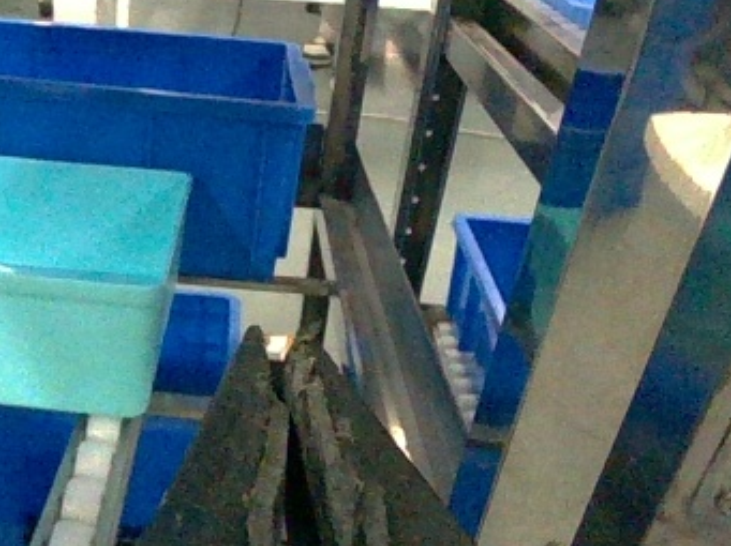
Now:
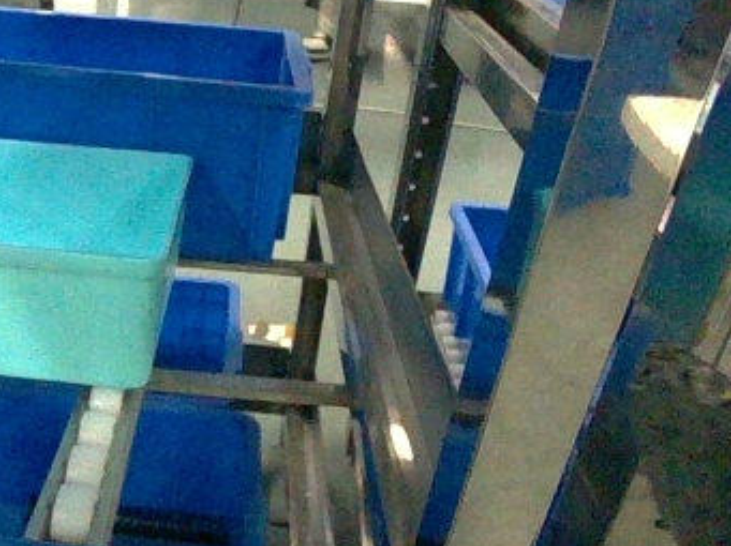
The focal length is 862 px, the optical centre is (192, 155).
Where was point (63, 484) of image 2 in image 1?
[59, 520]
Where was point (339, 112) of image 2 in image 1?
[342, 123]
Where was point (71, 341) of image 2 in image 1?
[68, 369]
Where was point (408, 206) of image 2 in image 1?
[411, 219]
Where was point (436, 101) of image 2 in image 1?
[440, 113]
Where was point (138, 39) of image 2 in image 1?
[136, 52]
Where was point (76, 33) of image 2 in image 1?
[74, 45]
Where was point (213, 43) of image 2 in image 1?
[213, 55]
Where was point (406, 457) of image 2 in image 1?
hidden
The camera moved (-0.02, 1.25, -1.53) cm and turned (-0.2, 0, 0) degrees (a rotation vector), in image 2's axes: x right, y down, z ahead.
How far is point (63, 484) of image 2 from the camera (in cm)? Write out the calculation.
Match in image 1: (59, 520)
Lens distortion: small
Without the rotation = (59, 520) rotated by (0.2, 0, 0) degrees = (59, 516)
Disparity in y = 516 - 484 = 32 px
Pixels from centre = 516 - 155 = 361 px
Depth = (focal length · move down - pixels from centre · move ahead) / disparity = (862 · 1.25 - 361 · (-1.53)) / 32 = (1077.5 - (-552.33)) / 32 = 1629.83 / 32 = 50.9 cm
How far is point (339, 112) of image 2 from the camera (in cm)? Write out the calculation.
Match in image 1: (342, 123)
Lens distortion: small
Without the rotation = (342, 123) rotated by (0.2, 0, 0) degrees = (342, 120)
Disparity in y = 120 - 112 = 8 px, too small to triangulate
Depth by eye ≈ 106.4 cm
